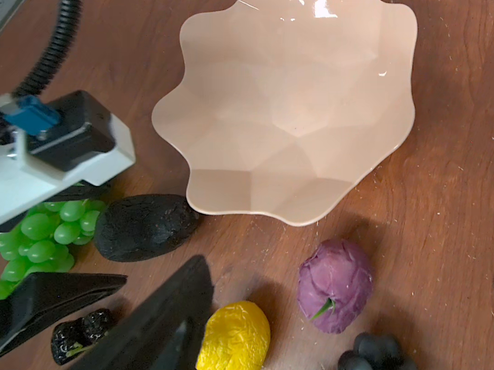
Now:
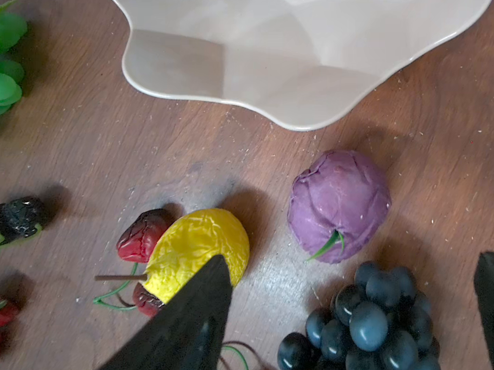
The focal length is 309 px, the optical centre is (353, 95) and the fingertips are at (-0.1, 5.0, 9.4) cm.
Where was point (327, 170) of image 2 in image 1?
[322, 254]
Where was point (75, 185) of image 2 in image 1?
[135, 295]
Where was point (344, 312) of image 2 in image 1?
out of view
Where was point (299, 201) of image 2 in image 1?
[304, 280]
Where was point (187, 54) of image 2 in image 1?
[226, 182]
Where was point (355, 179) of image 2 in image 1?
[342, 259]
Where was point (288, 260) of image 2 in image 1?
[301, 343]
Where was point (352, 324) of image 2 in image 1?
out of view
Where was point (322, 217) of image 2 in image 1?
[319, 289]
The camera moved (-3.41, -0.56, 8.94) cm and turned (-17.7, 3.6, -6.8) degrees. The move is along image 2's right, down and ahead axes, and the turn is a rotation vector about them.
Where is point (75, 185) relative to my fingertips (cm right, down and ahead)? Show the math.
Match in image 1: (135, 295)
Lens distortion: small
With the camera's turn undone = (135, 295) rotated by (17.7, -3.6, 6.8) degrees = (119, 160)
Parallax in x = 119 − 75 = 44 px
Pixels from centre = 119 − 353 = -234 px
Depth = (focal length × move right − pixels from centre × move ahead) ÷ parallax = (309 × (-3.41) − (-234) × 8.94) ÷ 44 = (-1053.69 − (-2091.96)) ÷ 44 = 1038.27 ÷ 44 = 23.6 cm
Right of the camera ≈ -21.3 cm
Down from the camera ≈ 6.4 cm
From the fingertips = (right, down, depth) − fingertips = (-21.3, 6.4, 23.6) − (-0.1, 5.0, 9.4) = (-21.2, 1.4, 14.2) cm
Is that point where the fingertips would close? no
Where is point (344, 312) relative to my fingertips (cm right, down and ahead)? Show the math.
Match in image 1: out of view, so can't triangulate
Depth ≈ 16.6 cm
Right of the camera ≈ -0.5 cm
Down from the camera ≈ 10.9 cm
From the fingertips = (right, down, depth) − fingertips = (-0.5, 10.9, 16.6) − (-0.1, 5.0, 9.4) = (-0.4, 5.9, 7.2) cm
Is that point where the fingertips would close? no
